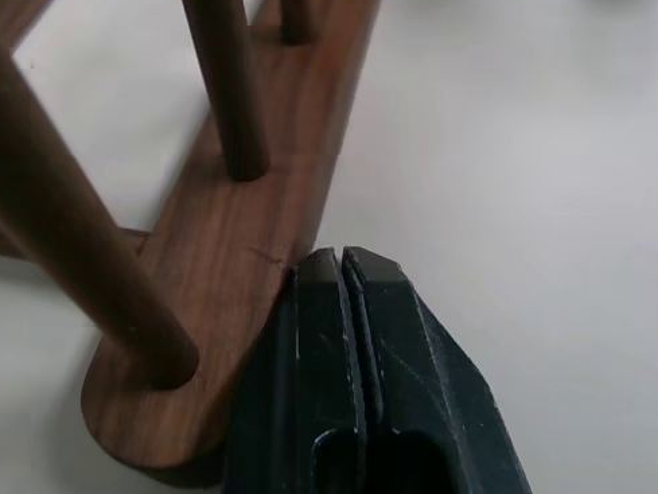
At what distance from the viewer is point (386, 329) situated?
0.07m

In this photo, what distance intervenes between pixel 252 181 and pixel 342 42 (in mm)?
44

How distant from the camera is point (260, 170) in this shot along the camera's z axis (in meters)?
0.10

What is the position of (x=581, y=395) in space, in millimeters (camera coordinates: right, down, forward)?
(43, 25, 94)

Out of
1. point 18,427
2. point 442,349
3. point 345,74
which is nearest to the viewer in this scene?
point 442,349

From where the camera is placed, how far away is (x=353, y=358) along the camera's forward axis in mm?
66

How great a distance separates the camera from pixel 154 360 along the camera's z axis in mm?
74

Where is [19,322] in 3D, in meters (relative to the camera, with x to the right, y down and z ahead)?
(-0.060, 0.015, 0.099)

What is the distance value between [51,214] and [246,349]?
0.126 feet

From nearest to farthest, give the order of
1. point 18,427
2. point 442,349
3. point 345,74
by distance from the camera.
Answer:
point 442,349 < point 18,427 < point 345,74

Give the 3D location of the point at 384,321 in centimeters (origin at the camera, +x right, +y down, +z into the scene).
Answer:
(0.7, 1.0, 7.1)

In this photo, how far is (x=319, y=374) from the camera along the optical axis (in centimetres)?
6.4

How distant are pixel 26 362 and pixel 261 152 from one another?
59mm

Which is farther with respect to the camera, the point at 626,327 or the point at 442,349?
the point at 626,327

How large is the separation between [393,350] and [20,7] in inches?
6.41

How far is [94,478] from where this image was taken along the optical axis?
8.4cm

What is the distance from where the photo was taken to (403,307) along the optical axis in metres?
0.07

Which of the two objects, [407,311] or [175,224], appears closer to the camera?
[407,311]

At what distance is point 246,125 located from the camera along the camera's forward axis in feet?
0.31

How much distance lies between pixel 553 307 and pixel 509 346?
0.01 m

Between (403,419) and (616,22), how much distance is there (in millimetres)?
131

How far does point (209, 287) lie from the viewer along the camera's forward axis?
90 millimetres
